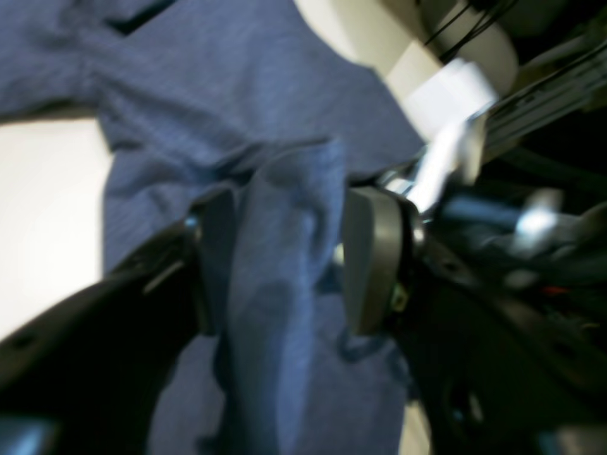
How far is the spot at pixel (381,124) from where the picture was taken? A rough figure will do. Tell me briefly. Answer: 41 centimetres, roughly.
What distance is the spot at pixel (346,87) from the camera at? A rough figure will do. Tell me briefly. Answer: I'd say 40 centimetres.
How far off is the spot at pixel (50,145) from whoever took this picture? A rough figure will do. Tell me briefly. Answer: Maybe 23 centimetres.
